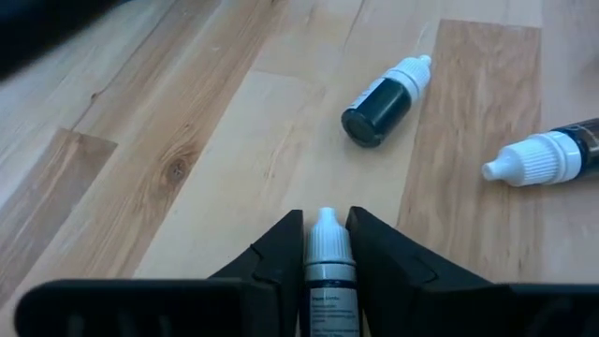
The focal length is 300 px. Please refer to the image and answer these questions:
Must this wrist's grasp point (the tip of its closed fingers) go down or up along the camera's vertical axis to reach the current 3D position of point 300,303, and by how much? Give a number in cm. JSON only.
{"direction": "down", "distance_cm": 1.8}

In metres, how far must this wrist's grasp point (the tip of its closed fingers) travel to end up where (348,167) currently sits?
0.022

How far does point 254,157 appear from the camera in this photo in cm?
11.9

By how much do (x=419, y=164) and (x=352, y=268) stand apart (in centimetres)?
4.6

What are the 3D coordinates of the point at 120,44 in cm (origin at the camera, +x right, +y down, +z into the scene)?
(-9.7, -6.8, 16.1)

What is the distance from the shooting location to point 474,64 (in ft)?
0.403

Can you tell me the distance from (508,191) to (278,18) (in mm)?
127

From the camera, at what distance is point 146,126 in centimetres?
13.4

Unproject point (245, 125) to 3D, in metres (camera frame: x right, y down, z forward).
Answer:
(-0.023, -0.019, 0.126)

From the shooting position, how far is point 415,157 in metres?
0.109

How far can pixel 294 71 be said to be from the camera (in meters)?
0.135

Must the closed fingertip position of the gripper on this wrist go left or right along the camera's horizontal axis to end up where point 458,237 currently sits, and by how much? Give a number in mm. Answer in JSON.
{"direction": "right", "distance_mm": 40}

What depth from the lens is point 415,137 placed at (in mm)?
113

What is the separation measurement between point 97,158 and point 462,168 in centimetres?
14.6

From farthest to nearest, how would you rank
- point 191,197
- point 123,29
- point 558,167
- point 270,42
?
point 123,29 > point 270,42 > point 191,197 > point 558,167

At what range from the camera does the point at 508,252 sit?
0.301 feet

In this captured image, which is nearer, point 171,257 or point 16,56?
point 171,257

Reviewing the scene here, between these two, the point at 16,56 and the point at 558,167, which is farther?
the point at 16,56

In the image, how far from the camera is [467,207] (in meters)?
0.099

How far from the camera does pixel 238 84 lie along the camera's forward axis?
136 millimetres

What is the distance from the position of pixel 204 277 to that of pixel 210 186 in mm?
33

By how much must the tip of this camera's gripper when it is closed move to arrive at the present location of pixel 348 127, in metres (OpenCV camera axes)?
(0.007, -0.035, 0.001)

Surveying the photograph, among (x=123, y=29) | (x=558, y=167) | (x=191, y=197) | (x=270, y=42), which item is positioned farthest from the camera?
(x=123, y=29)

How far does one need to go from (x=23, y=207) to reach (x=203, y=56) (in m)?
0.100

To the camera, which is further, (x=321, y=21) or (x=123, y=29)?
(x=123, y=29)

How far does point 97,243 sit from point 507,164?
14.6 centimetres

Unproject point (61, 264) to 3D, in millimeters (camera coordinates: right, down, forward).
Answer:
(-89, 34, 111)
